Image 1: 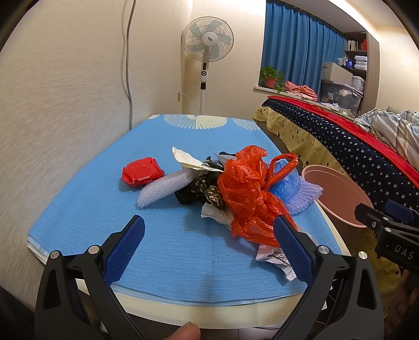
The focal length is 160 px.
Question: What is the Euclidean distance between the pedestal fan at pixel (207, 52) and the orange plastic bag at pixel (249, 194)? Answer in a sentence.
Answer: A string stretched from the pedestal fan at pixel (207, 52) to the orange plastic bag at pixel (249, 194) would measure 55.1 inches.

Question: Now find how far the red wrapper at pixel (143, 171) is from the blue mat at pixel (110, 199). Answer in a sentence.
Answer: The Euclidean distance from the blue mat at pixel (110, 199) to the red wrapper at pixel (143, 171) measures 2.9 inches.

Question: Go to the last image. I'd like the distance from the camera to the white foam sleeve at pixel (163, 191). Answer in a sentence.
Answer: The distance from the camera to the white foam sleeve at pixel (163, 191) comes out to 8.4 inches.

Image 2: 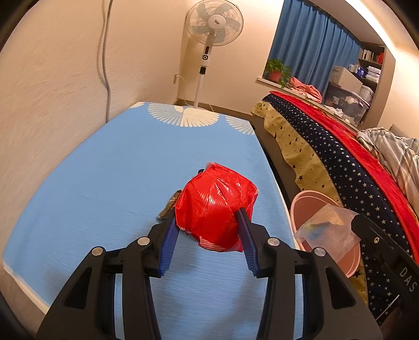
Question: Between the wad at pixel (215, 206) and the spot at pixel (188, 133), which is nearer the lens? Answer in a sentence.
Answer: Looking at the spot at pixel (188, 133) and the wad at pixel (215, 206), what sits nearer the lens is the wad at pixel (215, 206).

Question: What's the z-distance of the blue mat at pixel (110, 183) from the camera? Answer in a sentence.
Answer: Looking through the camera, the blue mat at pixel (110, 183) is about 9.5 inches away.

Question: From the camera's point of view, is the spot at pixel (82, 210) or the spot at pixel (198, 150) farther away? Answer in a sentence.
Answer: Between the spot at pixel (198, 150) and the spot at pixel (82, 210), the one lying at greater depth is the spot at pixel (198, 150).

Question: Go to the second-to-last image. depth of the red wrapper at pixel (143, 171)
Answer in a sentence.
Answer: The distance between the lens and the red wrapper at pixel (143, 171) is 10.0 inches.

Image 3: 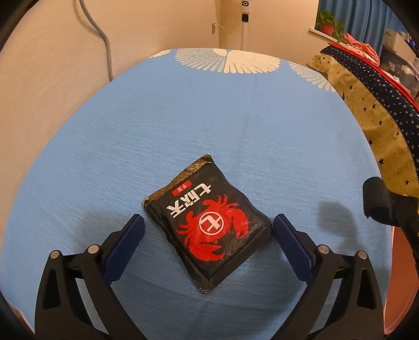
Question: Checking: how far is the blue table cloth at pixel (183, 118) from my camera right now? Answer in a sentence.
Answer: The blue table cloth at pixel (183, 118) is at a depth of 6.9 inches.

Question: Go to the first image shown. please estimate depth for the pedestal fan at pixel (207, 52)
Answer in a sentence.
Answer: From the lens, the pedestal fan at pixel (207, 52) is about 43.6 inches away.

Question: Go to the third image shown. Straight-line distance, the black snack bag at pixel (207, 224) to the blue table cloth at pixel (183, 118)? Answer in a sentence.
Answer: Measured in 3D, the distance from the black snack bag at pixel (207, 224) to the blue table cloth at pixel (183, 118) is 4.8 inches.

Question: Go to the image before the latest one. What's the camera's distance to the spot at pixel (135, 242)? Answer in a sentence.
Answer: The distance from the camera to the spot at pixel (135, 242) is 2.9 inches.

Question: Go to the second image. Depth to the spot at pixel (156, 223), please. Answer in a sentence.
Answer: Looking through the camera, the spot at pixel (156, 223) is about 8.4 inches away.

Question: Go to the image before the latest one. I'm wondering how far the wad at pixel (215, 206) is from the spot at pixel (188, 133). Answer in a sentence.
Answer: As the crow flies, the spot at pixel (188, 133) to the wad at pixel (215, 206) is 14.1 inches.

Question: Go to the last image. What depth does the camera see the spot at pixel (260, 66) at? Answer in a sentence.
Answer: The distance between the lens and the spot at pixel (260, 66) is 11.3 inches.

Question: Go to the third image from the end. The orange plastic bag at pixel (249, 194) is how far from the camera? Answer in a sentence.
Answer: Relative to the camera, the orange plastic bag at pixel (249, 194) sits at a depth of 6.6 inches.

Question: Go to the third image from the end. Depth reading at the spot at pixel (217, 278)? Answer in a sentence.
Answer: The spot at pixel (217, 278) lies at roughly 5.6 inches from the camera.

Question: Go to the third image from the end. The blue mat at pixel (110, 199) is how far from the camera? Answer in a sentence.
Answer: From where the picture was taken, the blue mat at pixel (110, 199) is about 8.6 inches away.

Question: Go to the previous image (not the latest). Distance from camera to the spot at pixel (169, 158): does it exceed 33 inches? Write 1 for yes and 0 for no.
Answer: 0

